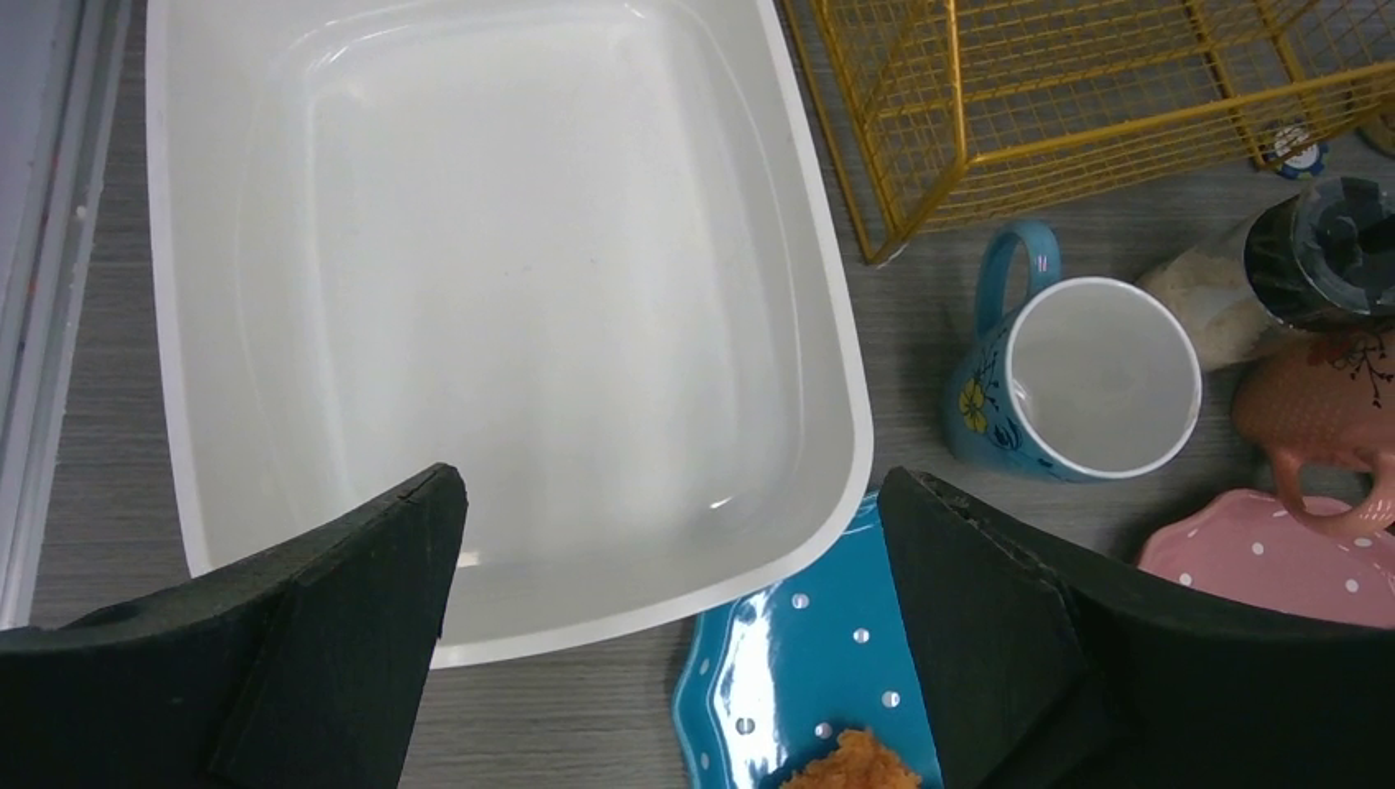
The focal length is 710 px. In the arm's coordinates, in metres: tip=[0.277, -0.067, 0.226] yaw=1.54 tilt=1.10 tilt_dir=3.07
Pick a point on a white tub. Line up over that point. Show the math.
White tub: at (500, 275)
Spot straight below the gripper: (660, 530)
Offset right in the image ≈ -0.085 m
Offset up in the image ≈ 0.132 m
Image right, in the arm's axes = (cos(yaw), sin(yaw)) = (cos(1.54), sin(1.54)) = (0.031, 1.000)
Image up, in the arm's axes = (-sin(yaw), cos(yaw)) = (-1.000, 0.031)
Move = offset right × image right + offset up × image up = -0.085 × (0.031, 1.000) + 0.132 × (-1.000, 0.031) = (-0.135, -0.081) m
New position = tip + move = (0.277, -0.067) + (-0.135, -0.081) = (0.142, -0.148) m
Length of the move = √((-0.135)² + (-0.081)²) = 0.157 m
Lined up before moving (within 0.02 m)? 0.157 ≥ 0.02, so no
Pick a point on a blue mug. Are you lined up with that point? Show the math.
Blue mug: at (1073, 395)
Spot straight below the gripper: (660, 530)
Offset right in the image ≈ 0.199 m
Offset up in the image ≈ 0.061 m
Image right, in the arm's axes = (cos(yaw), sin(yaw)) = (cos(1.54), sin(1.54)) = (0.031, 1.000)
Image up, in the arm's axes = (-sin(yaw), cos(yaw)) = (-1.000, 0.031)
Move = offset right × image right + offset up × image up = 0.199 × (0.031, 1.000) + 0.061 × (-1.000, 0.031) = (-0.055, 0.201) m
New position = tip + move = (0.277, -0.067) + (-0.055, 0.201) = (0.222, 0.134) m
Length of the move = √((-0.055)² + 0.201²) = 0.208 m
Lined up (within 0.02 m)? 0.208 ≥ 0.02, so no
